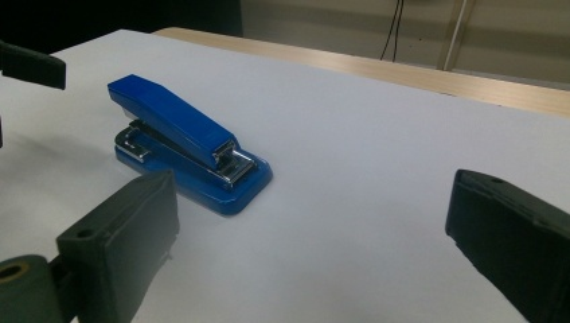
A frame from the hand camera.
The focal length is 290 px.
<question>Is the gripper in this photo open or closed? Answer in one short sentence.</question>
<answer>The gripper is open.</answer>
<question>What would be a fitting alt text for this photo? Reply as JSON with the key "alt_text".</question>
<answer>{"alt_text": "A blue stapler on a white tabletop, seen between the dark fingers of a gripper"}</answer>
<question>i need the depth for the spot at pixel (424, 38)</question>
<answer>Estimated at 1251 millimetres.</answer>
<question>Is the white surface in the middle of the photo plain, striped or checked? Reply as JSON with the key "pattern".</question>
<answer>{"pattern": "plain"}</answer>
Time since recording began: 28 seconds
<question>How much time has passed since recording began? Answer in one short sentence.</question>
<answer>28 seconds have passed since recording began.</answer>
